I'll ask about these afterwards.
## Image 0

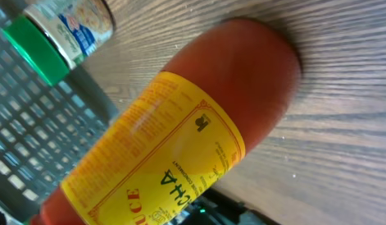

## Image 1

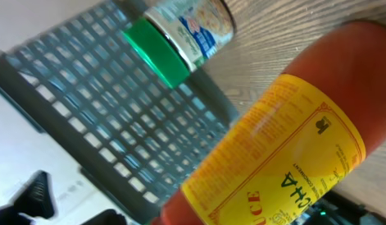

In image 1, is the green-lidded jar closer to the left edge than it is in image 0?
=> no
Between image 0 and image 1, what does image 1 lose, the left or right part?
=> right
